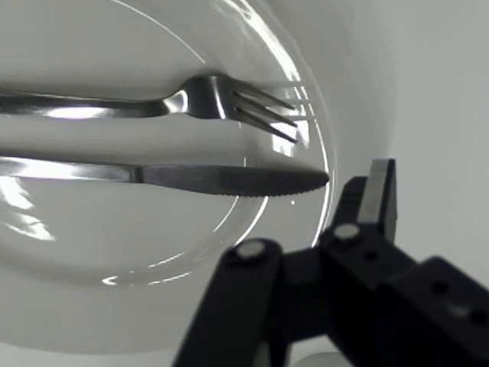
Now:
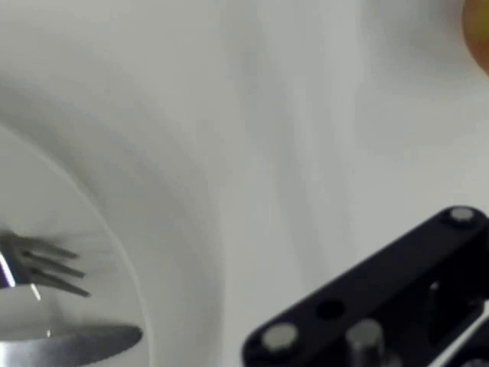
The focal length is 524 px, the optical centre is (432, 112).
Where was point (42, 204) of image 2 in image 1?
[258, 53]
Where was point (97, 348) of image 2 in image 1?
[289, 184]
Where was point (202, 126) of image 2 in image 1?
[398, 0]
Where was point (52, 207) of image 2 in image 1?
[266, 57]
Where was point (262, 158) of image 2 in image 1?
[447, 41]
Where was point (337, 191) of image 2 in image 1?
out of view
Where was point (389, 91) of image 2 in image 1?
out of view
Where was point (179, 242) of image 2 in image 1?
[358, 104]
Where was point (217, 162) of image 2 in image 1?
[405, 38]
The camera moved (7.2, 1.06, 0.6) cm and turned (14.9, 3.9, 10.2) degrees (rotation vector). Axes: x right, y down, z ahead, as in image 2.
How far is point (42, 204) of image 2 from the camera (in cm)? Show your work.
Match in image 1: (258, 53)
Lens distortion: small
With the camera's turn undone = (258, 53) rotated by (-14.9, -3.9, -10.2) degrees = (219, 226)
Disparity in x = 219 - 42 = 177 px
Pixels from centre = 219 - 432 = -213 px
Depth = (focal length × move right - pixels from centre × move ahead) / disparity = (524 × 7.2 - (-213) × 0.6) / 177 = (3772.8 - (-127.8)) / 177 = 3900.6 / 177 = 22.0 cm
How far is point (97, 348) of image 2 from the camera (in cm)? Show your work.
Match in image 1: (289, 184)
Lens distortion: small
With the camera's turn undone = (289, 184) rotated by (-14.9, -3.9, -10.2) degrees = (266, 365)
Disparity in x = 266 - 97 = 169 px
Pixels from centre = 266 - 432 = -166 px
Depth = (focal length × move right - pixels from centre × move ahead) / disparity = (524 × 7.2 - (-166) × 0.6) / 169 = (3772.8 - (-99.6)) / 169 = 3872.4 / 169 = 22.9 cm
